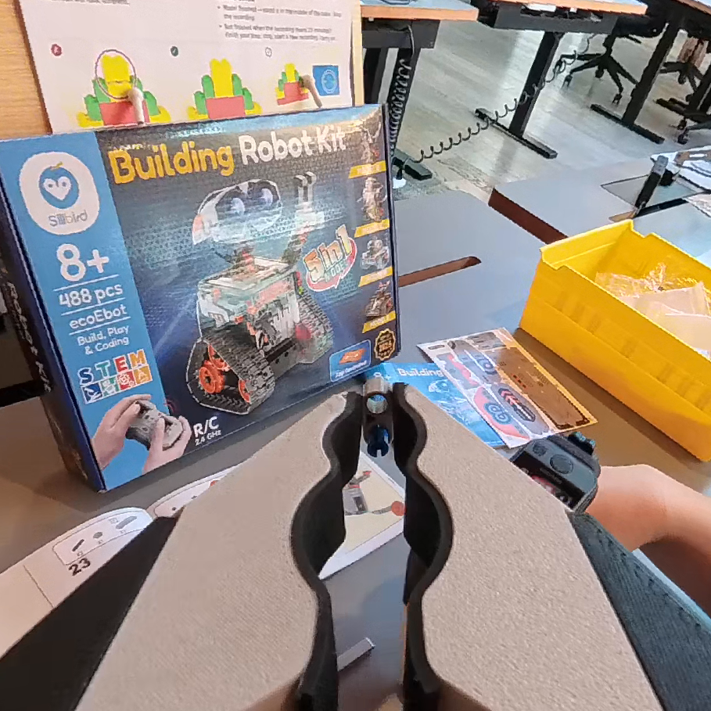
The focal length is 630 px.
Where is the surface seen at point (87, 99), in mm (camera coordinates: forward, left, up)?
(472, 179, 167)

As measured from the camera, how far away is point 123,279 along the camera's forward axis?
425 mm

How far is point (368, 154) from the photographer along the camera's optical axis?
558 mm

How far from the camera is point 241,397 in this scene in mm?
507

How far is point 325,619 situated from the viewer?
0.076m

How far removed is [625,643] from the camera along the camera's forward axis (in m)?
0.069

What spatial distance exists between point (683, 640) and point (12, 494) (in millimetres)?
479

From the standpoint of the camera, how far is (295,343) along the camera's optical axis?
21.05 inches

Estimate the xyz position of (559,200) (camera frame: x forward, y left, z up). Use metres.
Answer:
(1.158, -0.368, 0.261)

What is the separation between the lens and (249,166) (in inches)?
18.79

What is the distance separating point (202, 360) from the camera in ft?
1.562

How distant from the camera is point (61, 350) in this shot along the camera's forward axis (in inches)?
15.91

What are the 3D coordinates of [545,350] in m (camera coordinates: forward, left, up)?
(0.749, -0.230, 0.000)
